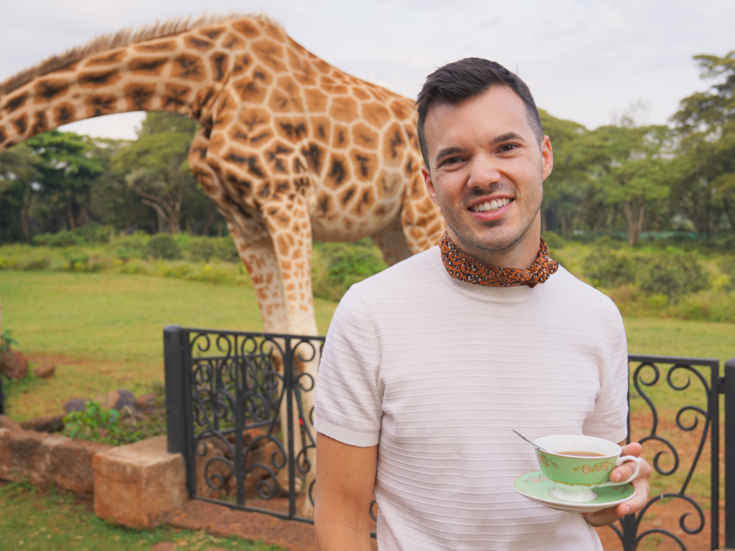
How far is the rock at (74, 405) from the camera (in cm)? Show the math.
Edge pixels: (63, 407), (85, 403)
True size ≈ 19.3 cm
Size in pixels = √((85 − 63)² + (407 − 403)²) = 22 px
Focal length ≈ 620 px
Distance from the camera = focal length × true size ÷ size in pixels = 620 × 19.3 ÷ 22 = 543.9 cm
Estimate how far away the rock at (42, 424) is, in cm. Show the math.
Edge pixels: (21, 427), (64, 422)
True size ≈ 34.8 cm
Size in pixels = √((64 − 21)² + (427 − 422)²) = 43 px
Distance from the camera = focal length × true size ÷ size in pixels = 620 × 34.8 ÷ 43 = 501.8 cm
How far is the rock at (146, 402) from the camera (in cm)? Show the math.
Edge pixels: (135, 401), (156, 401)
True size ≈ 18.4 cm
Size in pixels = 156 − 135 = 21 px
Distance from the camera = focal length × true size ÷ size in pixels = 620 × 18.4 ÷ 21 = 543.2 cm
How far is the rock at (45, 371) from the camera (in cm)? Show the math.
Edge pixels: (34, 373), (55, 366)
True size ≈ 25.6 cm
Size in pixels = √((55 − 34)² + (373 − 366)²) = 22 px
Distance from the camera = focal length × true size ÷ size in pixels = 620 × 25.6 ÷ 22 = 721.5 cm
